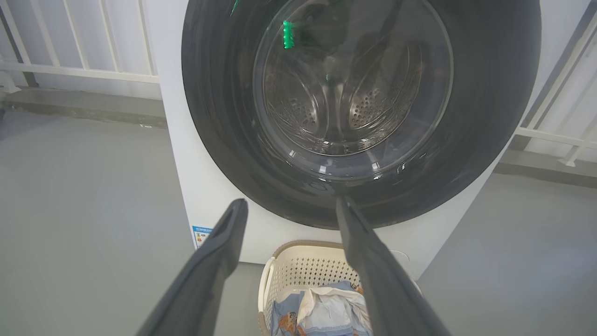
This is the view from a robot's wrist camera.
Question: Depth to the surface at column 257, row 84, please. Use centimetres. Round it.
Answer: That's 35 cm.

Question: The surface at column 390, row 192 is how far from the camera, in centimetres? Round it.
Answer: Maybe 39 cm.

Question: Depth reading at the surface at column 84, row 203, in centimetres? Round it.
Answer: 70 cm or so.

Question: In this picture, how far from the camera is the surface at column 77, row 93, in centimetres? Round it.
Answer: 124 cm, roughly.

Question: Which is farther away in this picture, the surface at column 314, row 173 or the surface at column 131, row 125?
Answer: Probably the surface at column 131, row 125.

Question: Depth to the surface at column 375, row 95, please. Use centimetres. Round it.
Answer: Approximately 38 cm.

